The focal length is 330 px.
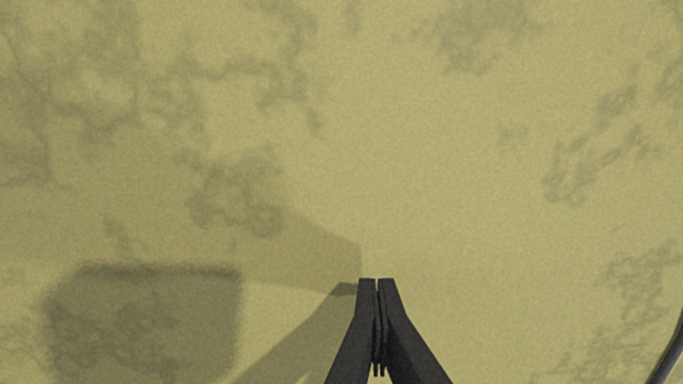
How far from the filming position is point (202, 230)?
11.8 cm

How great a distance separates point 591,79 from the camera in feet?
0.37

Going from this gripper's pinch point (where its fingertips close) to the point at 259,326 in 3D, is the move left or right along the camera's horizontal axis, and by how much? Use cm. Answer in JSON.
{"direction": "left", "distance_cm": 4.5}

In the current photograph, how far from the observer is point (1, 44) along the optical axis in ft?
0.30

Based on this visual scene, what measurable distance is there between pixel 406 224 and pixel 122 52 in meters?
0.11

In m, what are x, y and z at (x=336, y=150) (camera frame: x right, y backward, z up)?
(-0.002, -0.112, 0.014)

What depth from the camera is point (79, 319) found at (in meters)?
0.13

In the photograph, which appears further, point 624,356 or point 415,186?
point 624,356

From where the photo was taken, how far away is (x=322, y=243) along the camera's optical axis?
0.12m

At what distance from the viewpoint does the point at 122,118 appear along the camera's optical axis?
102 millimetres

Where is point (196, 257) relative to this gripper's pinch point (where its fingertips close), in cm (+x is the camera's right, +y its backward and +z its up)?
(-6.5, 0.0, 1.6)

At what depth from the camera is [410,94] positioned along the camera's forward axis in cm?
10.8

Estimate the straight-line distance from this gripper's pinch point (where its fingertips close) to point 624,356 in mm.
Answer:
139

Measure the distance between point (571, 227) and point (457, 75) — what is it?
79 millimetres

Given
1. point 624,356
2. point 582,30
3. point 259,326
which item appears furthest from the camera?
point 624,356

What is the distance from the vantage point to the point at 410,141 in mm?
113

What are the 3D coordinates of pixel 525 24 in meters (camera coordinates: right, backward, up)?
(0.057, -0.103, 0.052)

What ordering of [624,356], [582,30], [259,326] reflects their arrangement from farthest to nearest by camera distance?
[624,356] → [259,326] → [582,30]

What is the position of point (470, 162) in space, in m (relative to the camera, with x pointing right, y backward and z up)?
(0.046, -0.118, 0.010)

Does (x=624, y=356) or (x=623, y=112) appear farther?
(x=624, y=356)

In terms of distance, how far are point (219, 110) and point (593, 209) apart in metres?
0.14

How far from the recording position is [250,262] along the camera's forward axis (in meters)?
0.12

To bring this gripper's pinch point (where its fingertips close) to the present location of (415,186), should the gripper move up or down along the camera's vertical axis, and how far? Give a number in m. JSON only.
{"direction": "up", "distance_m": 0.042}

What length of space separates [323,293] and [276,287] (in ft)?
0.06

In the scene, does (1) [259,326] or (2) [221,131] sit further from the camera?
(1) [259,326]

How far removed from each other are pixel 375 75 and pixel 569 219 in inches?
3.77

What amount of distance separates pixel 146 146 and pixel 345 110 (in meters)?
0.06
